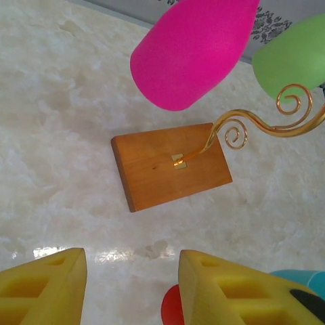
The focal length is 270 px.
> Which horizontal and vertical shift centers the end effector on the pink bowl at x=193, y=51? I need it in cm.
right: 4.7 / up: 6.1
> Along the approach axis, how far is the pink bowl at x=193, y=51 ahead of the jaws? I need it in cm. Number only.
15.6
